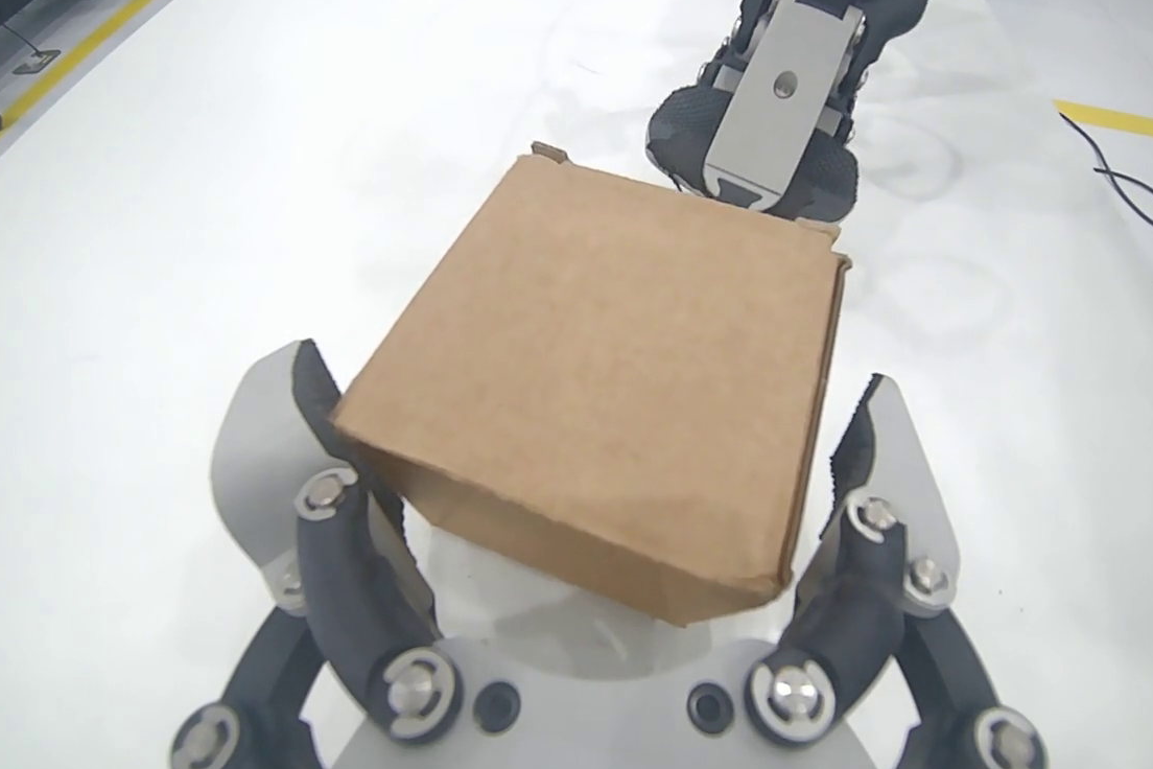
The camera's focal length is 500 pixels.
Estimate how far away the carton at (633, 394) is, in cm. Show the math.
True size ≈ 8.4 cm
Endpoints: (390, 329), (815, 444)
Apparent size = √((815 - 390)² + (444 - 329)²) = 440 px
Depth = focal length × true size / apparent size = 500 × 8.4 / 440 = 9.5 cm
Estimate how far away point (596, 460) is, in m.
0.086
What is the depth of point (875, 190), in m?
0.251
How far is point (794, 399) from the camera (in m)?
0.095
